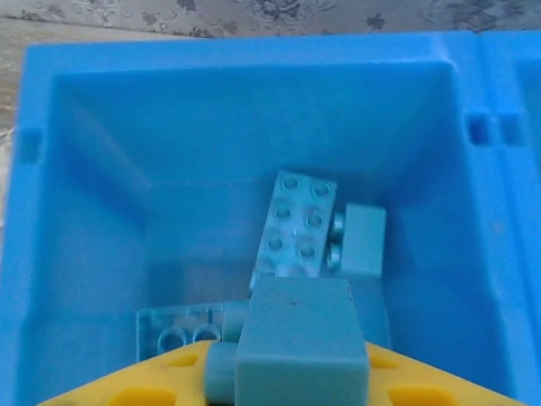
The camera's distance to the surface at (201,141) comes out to 19 cm.
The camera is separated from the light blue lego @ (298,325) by 7 cm.
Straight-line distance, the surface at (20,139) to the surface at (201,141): 7 cm.
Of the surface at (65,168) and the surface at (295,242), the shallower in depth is the surface at (65,168).
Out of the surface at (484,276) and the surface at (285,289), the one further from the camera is the surface at (484,276).
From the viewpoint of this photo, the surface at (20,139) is 14 cm away.
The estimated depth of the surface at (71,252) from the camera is 16 cm.
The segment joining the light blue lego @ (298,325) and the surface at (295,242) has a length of 15 cm.
